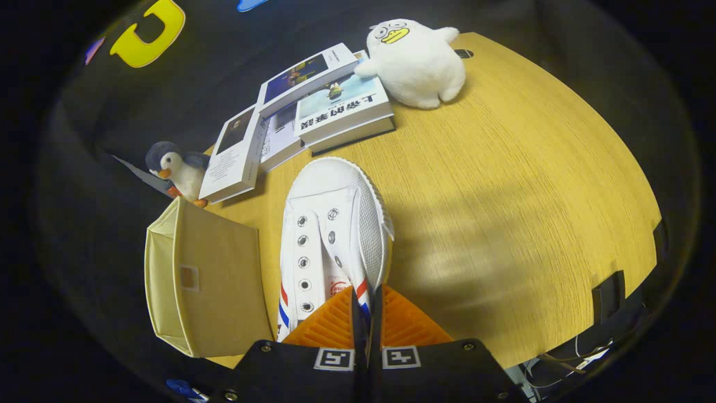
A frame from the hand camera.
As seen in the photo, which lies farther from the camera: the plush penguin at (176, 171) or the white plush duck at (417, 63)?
the plush penguin
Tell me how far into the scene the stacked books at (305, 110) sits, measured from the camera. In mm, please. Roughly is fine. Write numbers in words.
three hundred seventy-five millimetres
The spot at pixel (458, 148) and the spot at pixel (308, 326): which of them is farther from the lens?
the spot at pixel (458, 148)
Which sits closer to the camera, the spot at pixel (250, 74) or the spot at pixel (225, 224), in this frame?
the spot at pixel (225, 224)
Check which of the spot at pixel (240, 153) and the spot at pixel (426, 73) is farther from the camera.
the spot at pixel (240, 153)
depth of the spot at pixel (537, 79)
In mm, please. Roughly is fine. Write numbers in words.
two hundred seventy-three millimetres
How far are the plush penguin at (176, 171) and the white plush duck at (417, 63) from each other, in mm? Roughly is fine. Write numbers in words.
five hundred eighty-two millimetres
